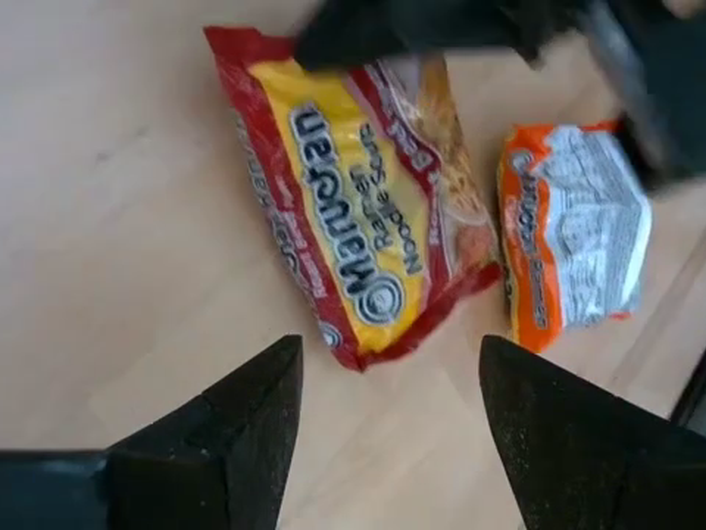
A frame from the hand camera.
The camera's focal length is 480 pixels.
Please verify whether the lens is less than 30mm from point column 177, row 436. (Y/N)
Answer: N.
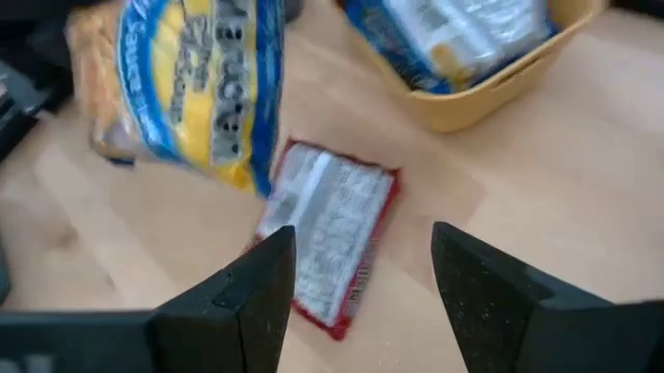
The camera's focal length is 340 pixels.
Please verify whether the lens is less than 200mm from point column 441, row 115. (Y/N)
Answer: N.
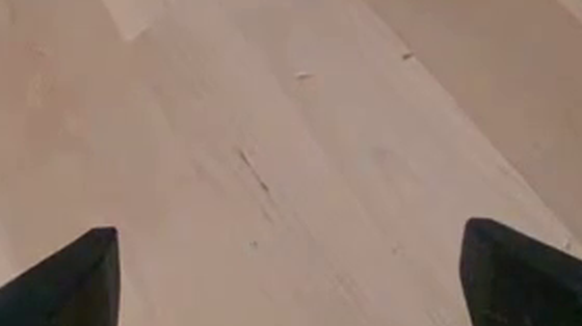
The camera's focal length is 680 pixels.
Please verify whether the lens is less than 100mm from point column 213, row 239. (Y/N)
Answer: N.
